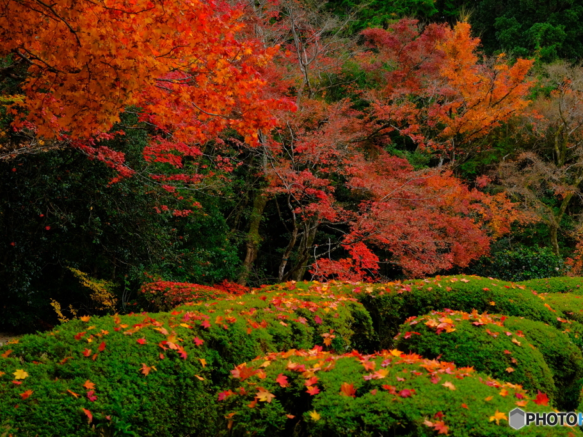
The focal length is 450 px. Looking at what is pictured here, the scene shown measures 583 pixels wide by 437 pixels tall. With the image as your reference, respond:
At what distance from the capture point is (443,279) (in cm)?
634

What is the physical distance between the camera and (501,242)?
56.3 ft

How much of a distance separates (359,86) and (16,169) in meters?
13.6

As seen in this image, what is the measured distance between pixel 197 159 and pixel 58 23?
9.12 metres

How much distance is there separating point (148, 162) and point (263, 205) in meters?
5.73

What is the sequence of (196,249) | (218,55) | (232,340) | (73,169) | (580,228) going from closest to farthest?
(232,340) → (218,55) → (73,169) → (196,249) → (580,228)

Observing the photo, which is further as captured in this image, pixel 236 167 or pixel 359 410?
pixel 236 167

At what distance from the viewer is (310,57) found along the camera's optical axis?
54.4 ft

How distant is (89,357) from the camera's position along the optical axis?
3271 millimetres

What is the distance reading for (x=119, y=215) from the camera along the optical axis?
9917 millimetres

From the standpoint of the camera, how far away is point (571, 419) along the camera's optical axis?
3.24 metres

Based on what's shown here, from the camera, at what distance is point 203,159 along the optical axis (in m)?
13.8

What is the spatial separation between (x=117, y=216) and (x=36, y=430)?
7.61 metres

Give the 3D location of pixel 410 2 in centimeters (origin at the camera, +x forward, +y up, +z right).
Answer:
(2458, 1167, 644)

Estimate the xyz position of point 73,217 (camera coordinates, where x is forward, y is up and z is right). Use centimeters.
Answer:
(916, 1, -439)

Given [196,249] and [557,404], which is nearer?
[557,404]

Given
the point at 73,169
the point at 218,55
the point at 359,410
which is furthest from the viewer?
the point at 73,169

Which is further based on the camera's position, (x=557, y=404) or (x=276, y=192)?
(x=276, y=192)

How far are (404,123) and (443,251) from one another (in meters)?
5.88

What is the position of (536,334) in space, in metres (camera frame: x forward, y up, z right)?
(4.64, -1.19, 2.51)

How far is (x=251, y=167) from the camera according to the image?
14.8m

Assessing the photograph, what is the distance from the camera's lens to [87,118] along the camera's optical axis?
4263 mm

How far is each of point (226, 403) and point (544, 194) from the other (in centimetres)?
1994
